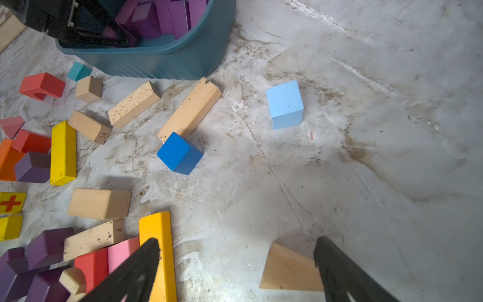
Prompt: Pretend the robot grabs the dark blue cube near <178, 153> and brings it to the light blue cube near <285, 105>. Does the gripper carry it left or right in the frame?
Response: right

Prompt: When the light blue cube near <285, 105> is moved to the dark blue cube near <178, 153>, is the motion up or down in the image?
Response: down

